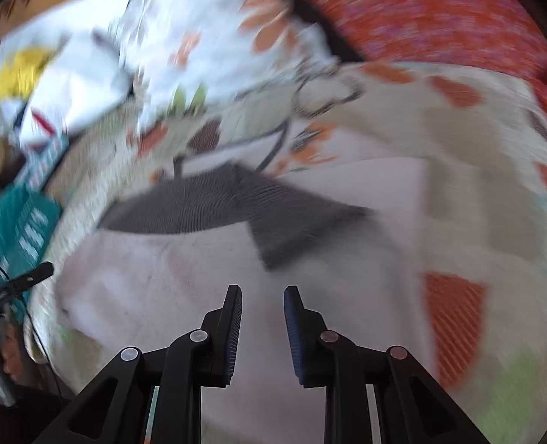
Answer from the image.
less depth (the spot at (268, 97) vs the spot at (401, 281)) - the spot at (401, 281)
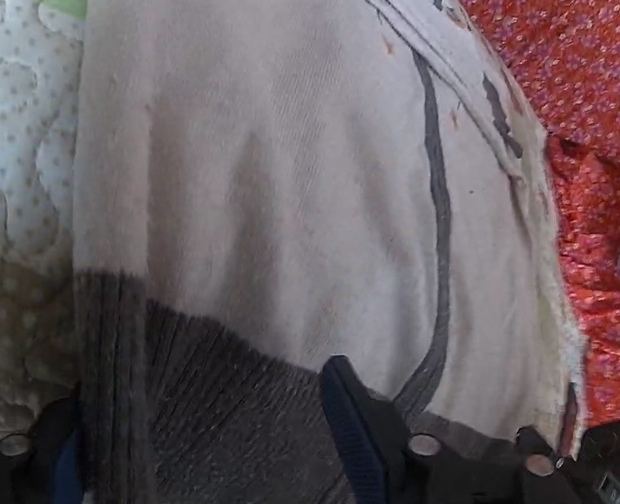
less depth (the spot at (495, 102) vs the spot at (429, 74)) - the spot at (429, 74)
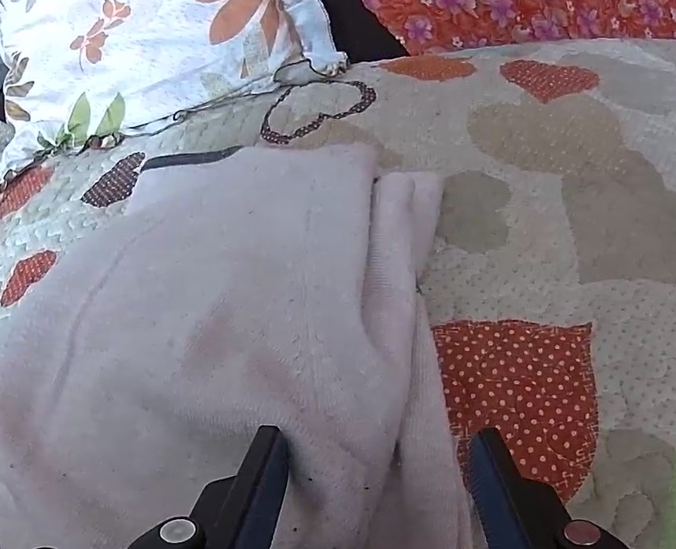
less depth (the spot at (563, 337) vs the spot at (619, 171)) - the spot at (563, 337)
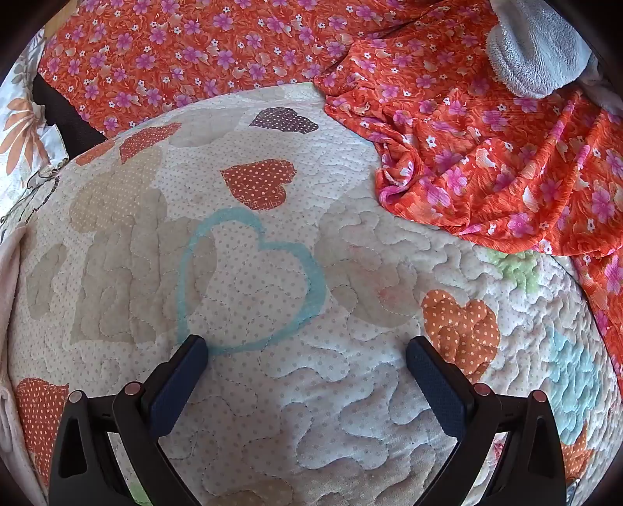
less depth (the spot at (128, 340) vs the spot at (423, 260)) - the spot at (128, 340)
